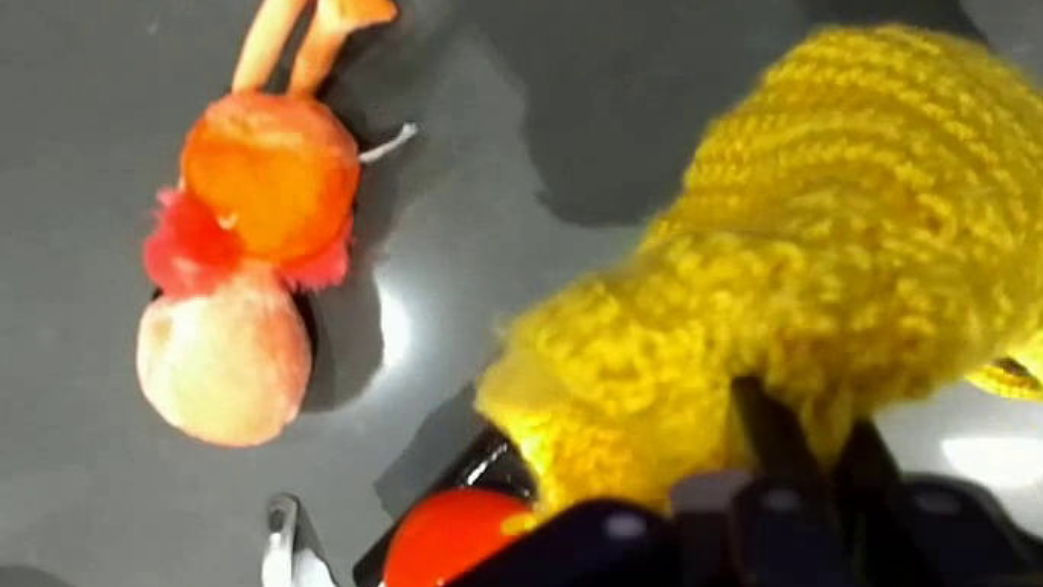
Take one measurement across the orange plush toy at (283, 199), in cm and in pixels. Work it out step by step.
Real size ≈ 7.6 cm
Edge pixels: (181, 165), (351, 222)
Apparent size = √((351 - 181)² + (222 - 165)²) = 179 px
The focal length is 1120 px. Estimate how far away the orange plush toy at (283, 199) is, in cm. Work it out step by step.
Depth = focal length · real size / apparent size = 1120 · 7.6 / 179 = 47.6 cm
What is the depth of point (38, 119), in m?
0.590
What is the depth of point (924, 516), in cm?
12.5
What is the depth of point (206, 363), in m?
0.494
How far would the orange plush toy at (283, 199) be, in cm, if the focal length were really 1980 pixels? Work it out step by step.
Depth = focal length · real size / apparent size = 1980 · 7.6 / 179 = 84.1 cm
